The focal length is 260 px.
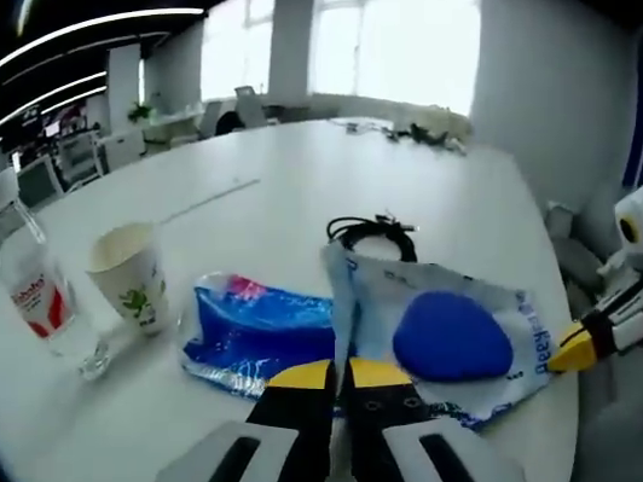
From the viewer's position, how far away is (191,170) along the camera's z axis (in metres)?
0.566

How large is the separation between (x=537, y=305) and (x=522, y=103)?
2215 mm

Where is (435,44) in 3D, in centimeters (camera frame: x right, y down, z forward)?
(98.1, -177.2, 161.0)

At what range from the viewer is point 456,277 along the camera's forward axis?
19.4cm

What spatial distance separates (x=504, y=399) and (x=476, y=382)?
31mm

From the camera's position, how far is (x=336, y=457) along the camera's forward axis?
4.50 inches

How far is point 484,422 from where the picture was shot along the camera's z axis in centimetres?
11.3

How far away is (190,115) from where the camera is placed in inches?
102.41

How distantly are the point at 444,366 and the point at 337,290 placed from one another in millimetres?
83

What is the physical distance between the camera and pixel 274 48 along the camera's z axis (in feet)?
8.184

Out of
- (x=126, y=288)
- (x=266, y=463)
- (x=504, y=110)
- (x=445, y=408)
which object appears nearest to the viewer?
(x=266, y=463)

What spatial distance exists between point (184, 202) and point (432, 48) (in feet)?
7.879

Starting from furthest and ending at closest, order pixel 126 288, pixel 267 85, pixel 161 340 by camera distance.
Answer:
1. pixel 267 85
2. pixel 161 340
3. pixel 126 288

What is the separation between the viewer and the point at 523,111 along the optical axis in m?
1.433

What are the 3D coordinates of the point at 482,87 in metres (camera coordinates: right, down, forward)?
(1.343, -1.329, 1.569)

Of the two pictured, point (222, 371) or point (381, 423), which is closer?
point (381, 423)

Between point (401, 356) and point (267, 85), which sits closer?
point (401, 356)

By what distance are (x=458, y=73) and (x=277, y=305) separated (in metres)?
2.417

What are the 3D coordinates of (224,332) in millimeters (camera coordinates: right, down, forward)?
(-73, 67, 173)

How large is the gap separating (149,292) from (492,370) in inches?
10.24

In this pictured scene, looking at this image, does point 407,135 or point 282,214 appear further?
point 407,135

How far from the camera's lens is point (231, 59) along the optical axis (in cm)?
294.7

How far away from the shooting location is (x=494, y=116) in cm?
162.3
